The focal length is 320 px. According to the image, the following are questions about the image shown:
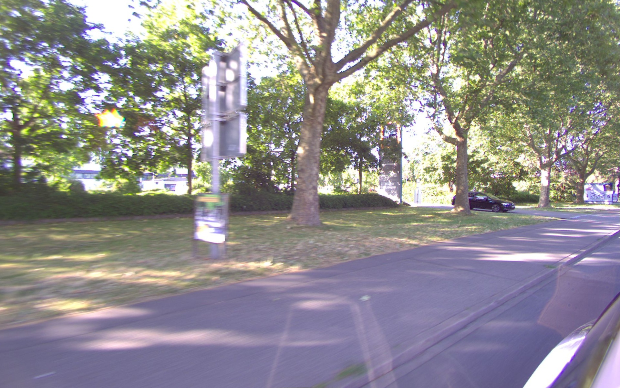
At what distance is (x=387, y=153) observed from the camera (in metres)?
25.9

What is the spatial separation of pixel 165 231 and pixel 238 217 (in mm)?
4870

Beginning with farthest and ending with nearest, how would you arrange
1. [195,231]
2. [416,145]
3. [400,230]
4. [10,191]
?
[416,145]
[10,191]
[400,230]
[195,231]

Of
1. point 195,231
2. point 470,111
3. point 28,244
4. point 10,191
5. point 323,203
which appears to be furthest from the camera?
point 323,203

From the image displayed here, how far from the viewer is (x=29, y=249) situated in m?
7.25

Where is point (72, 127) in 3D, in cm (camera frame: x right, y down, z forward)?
(-1248, -324, 1716)

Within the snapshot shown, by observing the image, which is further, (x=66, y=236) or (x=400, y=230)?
(x=400, y=230)

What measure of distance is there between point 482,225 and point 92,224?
1509cm

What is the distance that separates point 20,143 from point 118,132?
378cm

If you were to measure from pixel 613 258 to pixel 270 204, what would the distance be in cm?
1458

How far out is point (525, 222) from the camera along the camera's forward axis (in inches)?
586

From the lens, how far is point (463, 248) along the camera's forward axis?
26.8 ft

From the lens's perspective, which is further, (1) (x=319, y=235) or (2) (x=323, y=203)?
(2) (x=323, y=203)

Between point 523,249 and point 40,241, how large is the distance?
12290mm

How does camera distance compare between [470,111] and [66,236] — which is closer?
[66,236]

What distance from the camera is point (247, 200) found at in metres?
17.9

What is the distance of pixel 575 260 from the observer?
750 cm

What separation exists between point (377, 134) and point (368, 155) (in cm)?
394

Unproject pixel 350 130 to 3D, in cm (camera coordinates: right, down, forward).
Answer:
(319, -416, 2301)

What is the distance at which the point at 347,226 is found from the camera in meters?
11.7

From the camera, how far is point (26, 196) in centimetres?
1207

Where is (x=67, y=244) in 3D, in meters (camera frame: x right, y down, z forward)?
(-5.74, 1.25, 7.74)

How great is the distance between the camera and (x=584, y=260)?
7426 mm
